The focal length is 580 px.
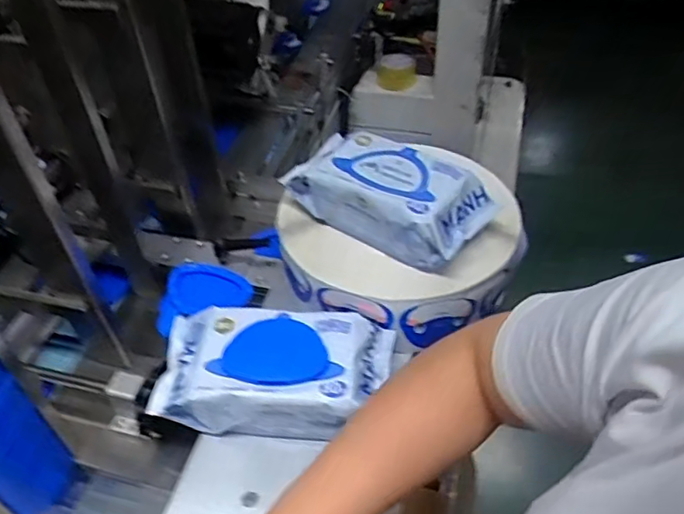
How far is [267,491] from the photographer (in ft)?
1.71

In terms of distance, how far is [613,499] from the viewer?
260 mm

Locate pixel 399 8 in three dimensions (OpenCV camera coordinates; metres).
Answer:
(0.129, -0.565, 1.320)

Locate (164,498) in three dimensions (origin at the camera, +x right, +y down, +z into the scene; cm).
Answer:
(-17.3, 23.5, 56.7)

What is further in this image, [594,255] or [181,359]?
[594,255]

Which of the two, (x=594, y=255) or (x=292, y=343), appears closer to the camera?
(x=292, y=343)

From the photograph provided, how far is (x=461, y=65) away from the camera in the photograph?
4.001 feet

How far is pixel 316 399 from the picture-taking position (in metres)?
0.51

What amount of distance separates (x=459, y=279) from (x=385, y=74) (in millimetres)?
834

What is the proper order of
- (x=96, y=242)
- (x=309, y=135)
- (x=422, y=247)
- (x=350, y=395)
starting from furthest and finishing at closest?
(x=309, y=135) > (x=96, y=242) > (x=422, y=247) > (x=350, y=395)

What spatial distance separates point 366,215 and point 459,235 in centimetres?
9.8

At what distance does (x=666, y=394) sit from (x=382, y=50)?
1.28 m

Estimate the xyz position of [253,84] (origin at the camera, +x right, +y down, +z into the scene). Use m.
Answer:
(-0.146, -0.283, 0.953)

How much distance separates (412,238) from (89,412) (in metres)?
0.43

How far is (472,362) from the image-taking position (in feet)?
1.44

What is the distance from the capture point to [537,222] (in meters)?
1.86

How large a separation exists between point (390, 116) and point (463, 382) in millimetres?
983

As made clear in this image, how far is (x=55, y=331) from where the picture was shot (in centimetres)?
70.6

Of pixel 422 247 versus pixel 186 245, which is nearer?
pixel 422 247

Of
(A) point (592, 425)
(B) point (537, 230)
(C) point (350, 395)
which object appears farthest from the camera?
(B) point (537, 230)

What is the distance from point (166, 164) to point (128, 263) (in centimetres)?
14.5

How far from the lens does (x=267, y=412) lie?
1.714ft

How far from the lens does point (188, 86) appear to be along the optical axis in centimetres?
77.2
